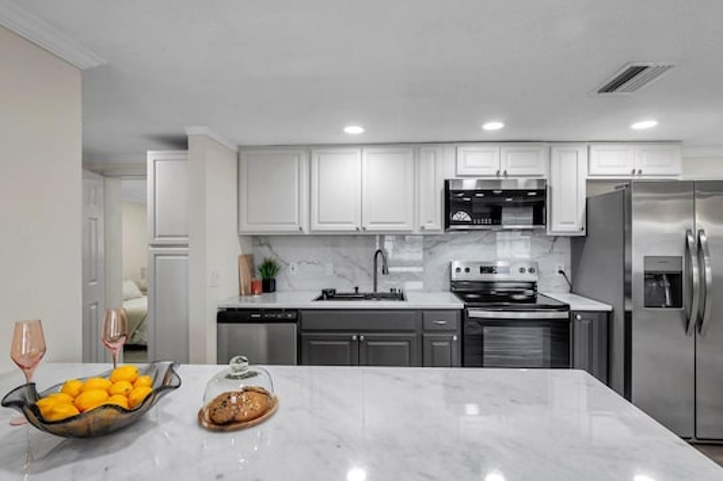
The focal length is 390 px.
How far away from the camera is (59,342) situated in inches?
69.1

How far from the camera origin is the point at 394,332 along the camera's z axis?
308 centimetres

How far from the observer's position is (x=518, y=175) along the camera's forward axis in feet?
10.9

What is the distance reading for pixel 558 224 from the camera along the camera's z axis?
3315 mm

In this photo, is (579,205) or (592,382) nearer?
(592,382)

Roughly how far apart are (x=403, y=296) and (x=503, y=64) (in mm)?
2163

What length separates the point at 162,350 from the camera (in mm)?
3375

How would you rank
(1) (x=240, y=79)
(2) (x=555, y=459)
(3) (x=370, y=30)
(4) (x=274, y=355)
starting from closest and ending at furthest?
(2) (x=555, y=459), (3) (x=370, y=30), (1) (x=240, y=79), (4) (x=274, y=355)

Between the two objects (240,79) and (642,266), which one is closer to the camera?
(240,79)

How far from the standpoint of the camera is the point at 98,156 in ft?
13.5

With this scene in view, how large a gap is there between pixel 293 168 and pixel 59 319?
7.14ft

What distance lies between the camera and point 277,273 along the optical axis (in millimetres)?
3879

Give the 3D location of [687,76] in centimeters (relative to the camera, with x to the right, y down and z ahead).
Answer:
(176, -89, 200)

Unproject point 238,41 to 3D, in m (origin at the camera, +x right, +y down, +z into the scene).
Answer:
(-0.55, -0.89, 1.75)

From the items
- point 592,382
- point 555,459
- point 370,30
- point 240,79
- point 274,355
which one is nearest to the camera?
point 555,459

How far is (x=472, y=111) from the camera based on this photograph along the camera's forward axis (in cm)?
262

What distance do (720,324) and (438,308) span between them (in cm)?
194

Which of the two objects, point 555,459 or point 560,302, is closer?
point 555,459

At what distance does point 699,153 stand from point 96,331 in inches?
243

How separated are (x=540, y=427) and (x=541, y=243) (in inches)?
116

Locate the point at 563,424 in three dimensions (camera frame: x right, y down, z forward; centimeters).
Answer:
(55, 50, 103)

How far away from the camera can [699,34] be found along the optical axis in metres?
1.59

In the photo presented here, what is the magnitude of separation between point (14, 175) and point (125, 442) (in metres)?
1.23
